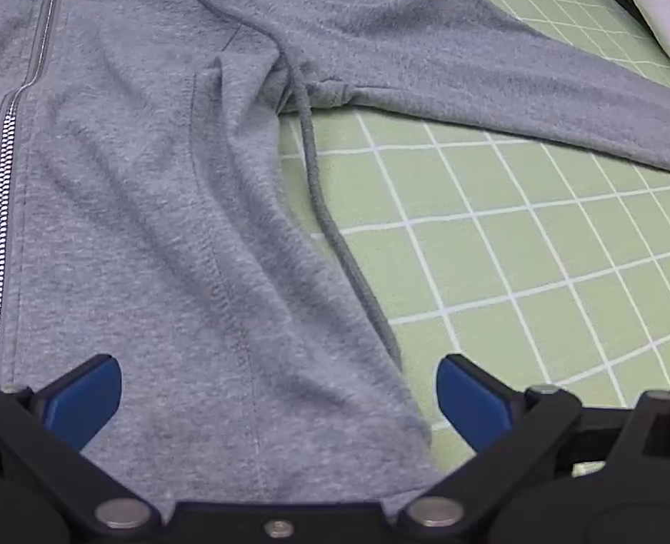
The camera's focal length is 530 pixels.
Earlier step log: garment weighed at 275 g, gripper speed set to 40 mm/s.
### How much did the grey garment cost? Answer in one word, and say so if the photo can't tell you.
Unknown

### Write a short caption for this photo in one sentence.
A grey zip-up garment with a drawstring lies spread out on a green surface with white grid lines, seen between two blue-padded gripper fingers.

### The green grid mat at pixel (556,274) is how far from the grey zip hoodie at pixel (128,133) in millimetres? Leave out the unit.
215

### So is the surface at (528,446) further from the camera than 50 millimeters, would you say? (Y/N)
Y

### Which is farther away in this picture, the green grid mat at pixel (556,274) or the grey zip hoodie at pixel (128,133)?
green grid mat

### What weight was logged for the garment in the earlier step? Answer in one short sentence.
The garment's logged weight was 275 g.

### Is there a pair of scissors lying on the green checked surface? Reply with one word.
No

### How far is the surface at (536,156) located from the surface at (20,95) in millimetres? Leave out the unit.
287

